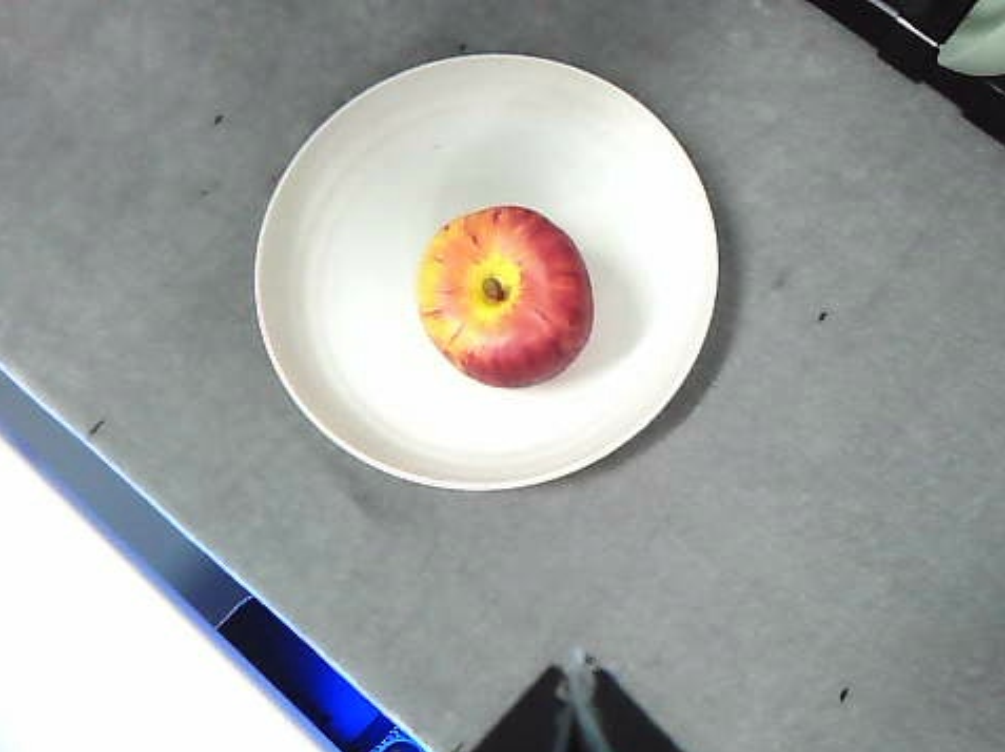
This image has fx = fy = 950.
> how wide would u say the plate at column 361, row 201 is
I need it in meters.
0.200 meters
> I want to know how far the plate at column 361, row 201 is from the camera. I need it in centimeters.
43.5 centimeters
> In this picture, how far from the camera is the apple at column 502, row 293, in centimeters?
37.2 centimeters
